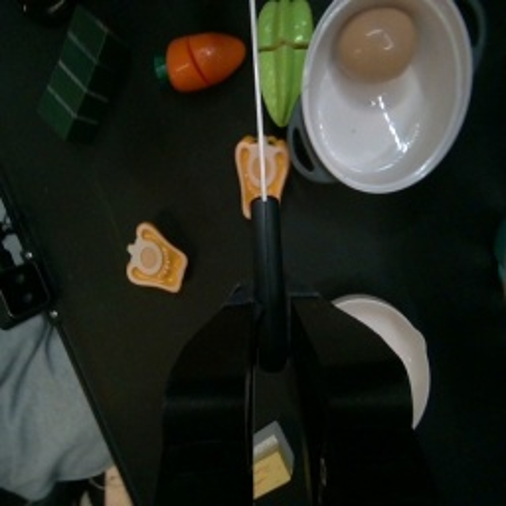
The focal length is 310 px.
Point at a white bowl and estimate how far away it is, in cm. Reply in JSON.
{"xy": [394, 97], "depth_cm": 27.1}
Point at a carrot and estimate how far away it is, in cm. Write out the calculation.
Pixel: (208, 62)
Edges: (167, 68), (245, 52)
Span in pixels = sqrt((245 - 167)**2 + (68 - 52)**2) = 80 px
Physical span ~ 7.0 cm
Depth = focal length * physical span / span in pixels = 310 * 7.0 / 80 = 27.1 cm
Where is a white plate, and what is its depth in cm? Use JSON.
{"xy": [408, 346], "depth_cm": 26.7}
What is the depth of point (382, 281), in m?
0.29
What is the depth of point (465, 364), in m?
0.28
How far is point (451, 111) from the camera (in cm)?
22.5
